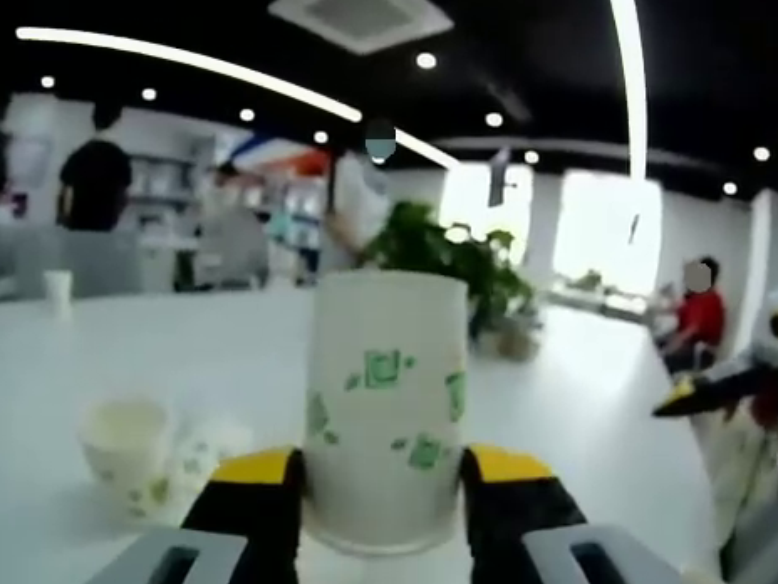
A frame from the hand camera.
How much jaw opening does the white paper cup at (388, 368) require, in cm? I'd put it at 4.6 cm.
